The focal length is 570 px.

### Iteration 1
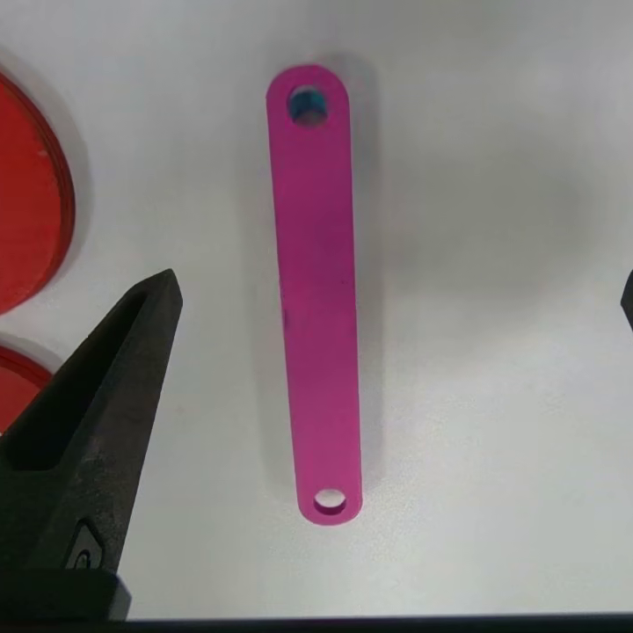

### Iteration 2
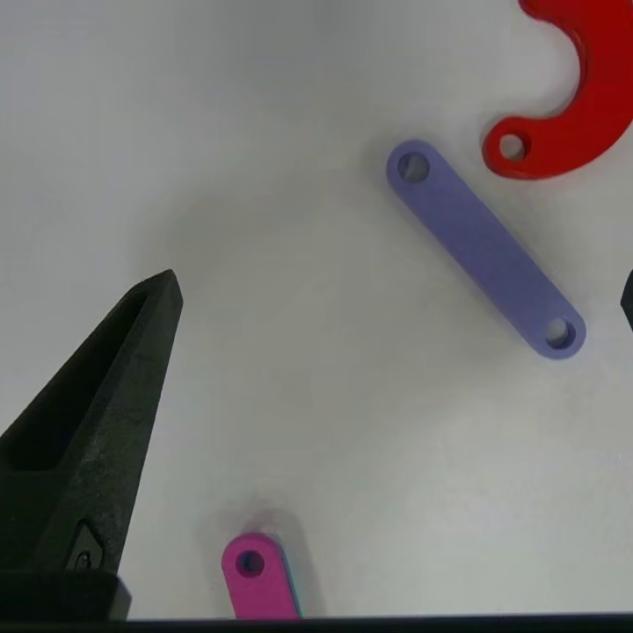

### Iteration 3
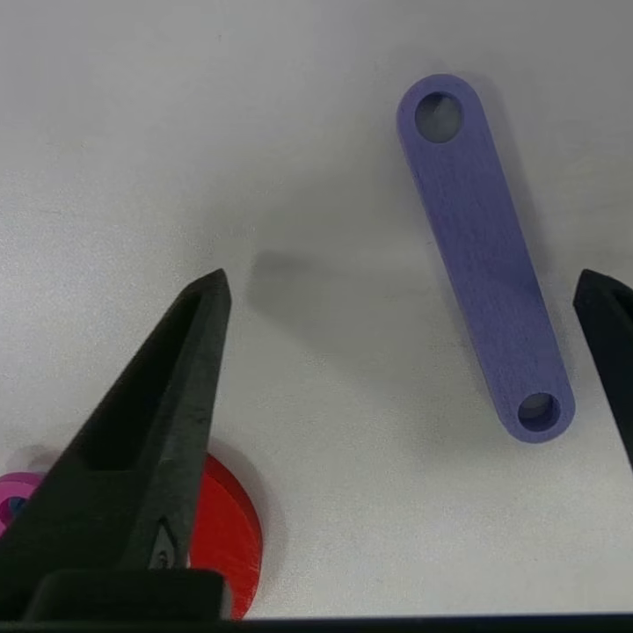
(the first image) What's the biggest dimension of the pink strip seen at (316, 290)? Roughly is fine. around 5 inches
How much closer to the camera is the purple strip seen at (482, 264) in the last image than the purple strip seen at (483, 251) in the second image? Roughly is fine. 2 inches
